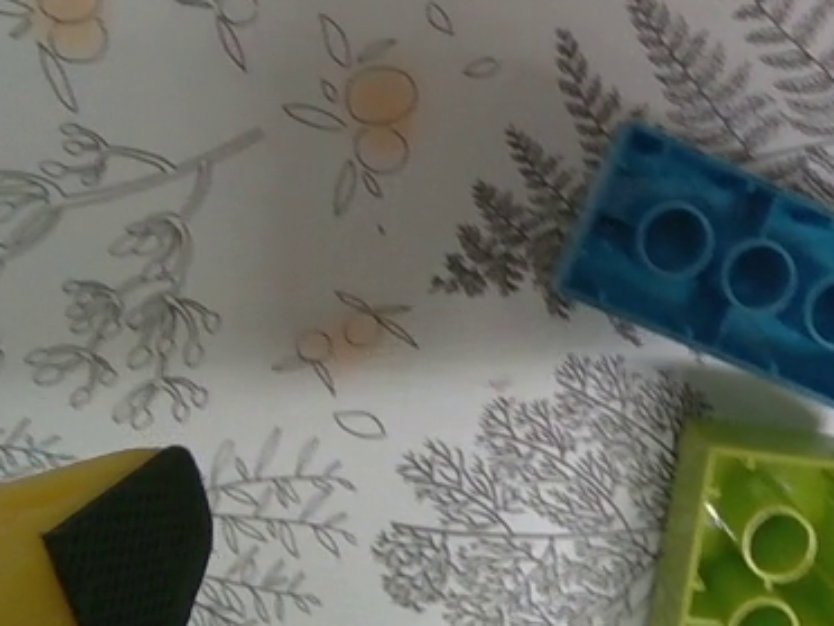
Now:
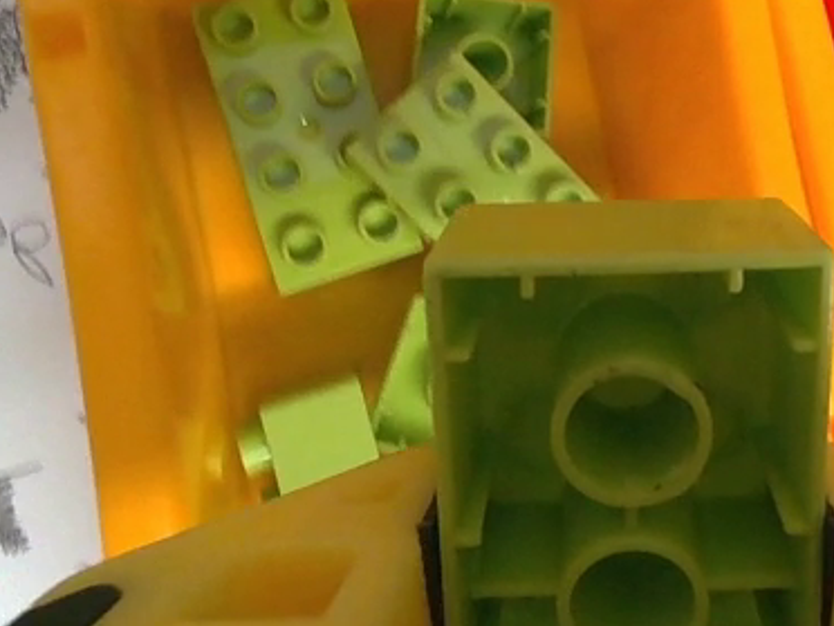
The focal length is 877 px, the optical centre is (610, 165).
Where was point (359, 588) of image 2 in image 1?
on the gripper
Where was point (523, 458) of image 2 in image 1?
moved
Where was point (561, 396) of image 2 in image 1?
moved
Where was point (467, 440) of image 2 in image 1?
on the gripper
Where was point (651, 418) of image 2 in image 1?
moved
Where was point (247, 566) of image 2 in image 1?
on the gripper
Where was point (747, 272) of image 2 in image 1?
moved
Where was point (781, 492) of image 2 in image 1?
on the gripper
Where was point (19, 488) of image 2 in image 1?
out of view
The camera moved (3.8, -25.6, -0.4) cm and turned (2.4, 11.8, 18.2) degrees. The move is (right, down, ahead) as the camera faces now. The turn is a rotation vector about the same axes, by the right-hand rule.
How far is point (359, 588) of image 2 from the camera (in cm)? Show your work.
Match in image 1: it moves with the camera, so can't triangulate
Depth by eye ≈ 6.2 cm
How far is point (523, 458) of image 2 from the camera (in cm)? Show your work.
Match in image 1: it moved, so can't triangulate
Depth by eye ≈ 7.7 cm
